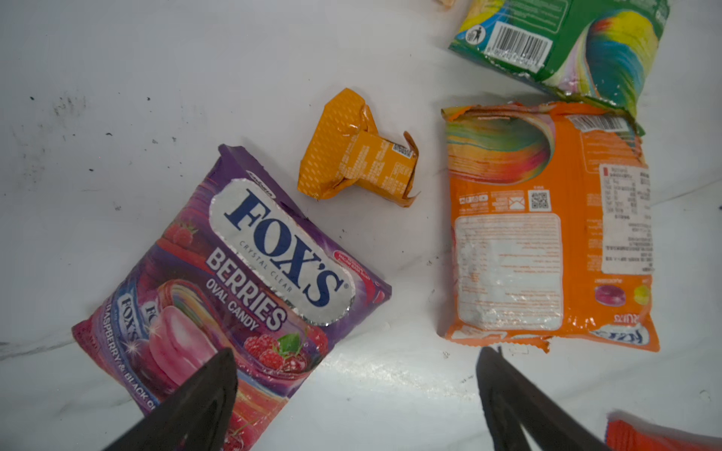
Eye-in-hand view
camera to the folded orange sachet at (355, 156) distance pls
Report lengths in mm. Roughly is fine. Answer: 163 mm.
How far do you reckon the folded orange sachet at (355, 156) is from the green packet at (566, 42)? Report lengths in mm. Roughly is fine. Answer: 146 mm.
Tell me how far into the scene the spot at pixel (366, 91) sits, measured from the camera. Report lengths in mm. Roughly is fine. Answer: 182 mm.
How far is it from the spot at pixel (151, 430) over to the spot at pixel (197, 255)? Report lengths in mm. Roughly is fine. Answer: 95 mm.
